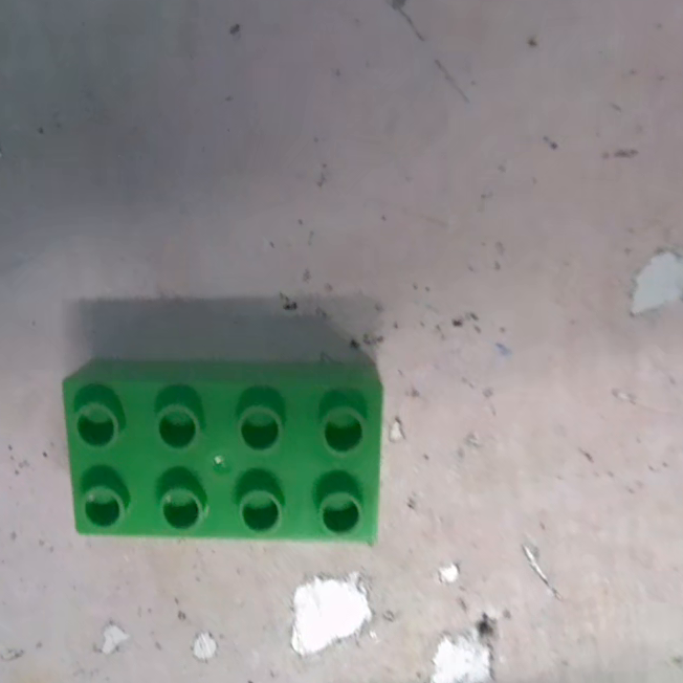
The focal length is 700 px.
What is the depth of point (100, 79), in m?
0.140
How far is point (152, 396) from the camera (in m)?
0.141
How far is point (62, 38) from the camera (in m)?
0.139
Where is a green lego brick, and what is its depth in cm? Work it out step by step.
Pixel: (212, 449)
Endpoints: (69, 448), (379, 453)
Size in pixels = sqrt((379 - 69)^2 + (453 - 448)^2) = 310 px
Actual size ≈ 6.3 cm
Distance from the camera = focal length * actual size / size in pixels = 700 * 6.3 / 310 = 14.2 cm
